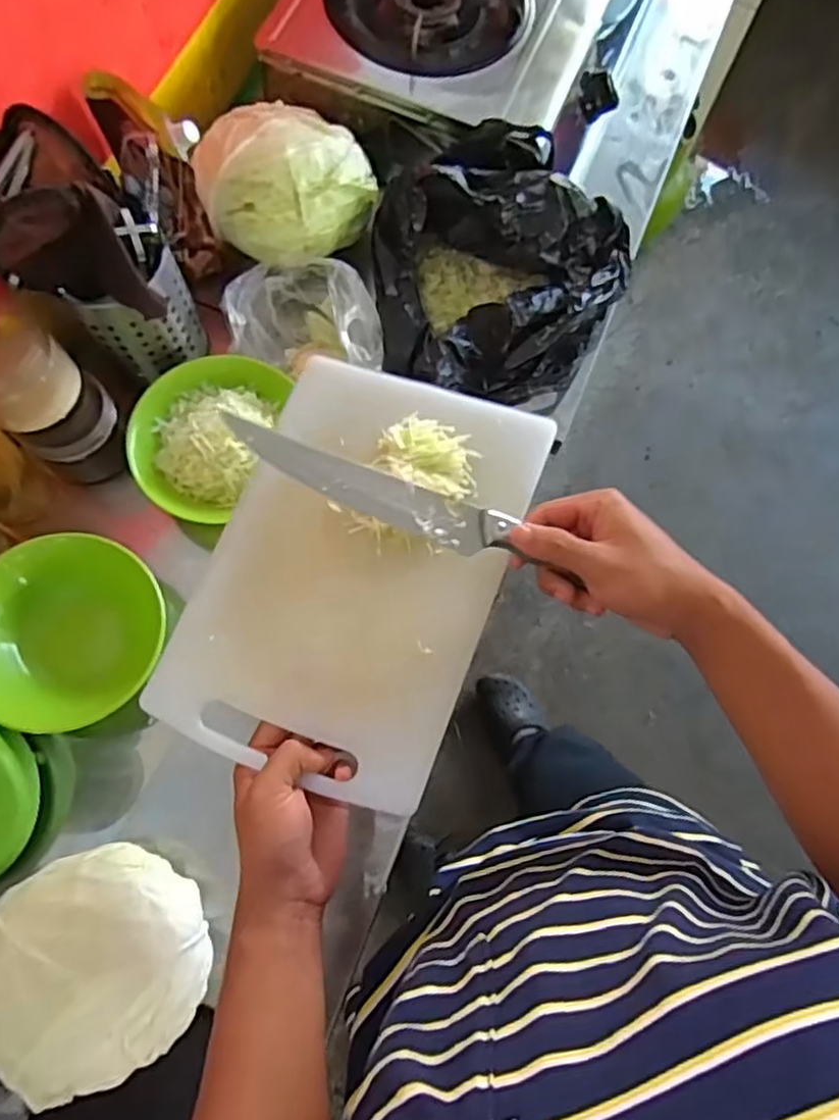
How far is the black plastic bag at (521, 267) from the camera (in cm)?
71.2
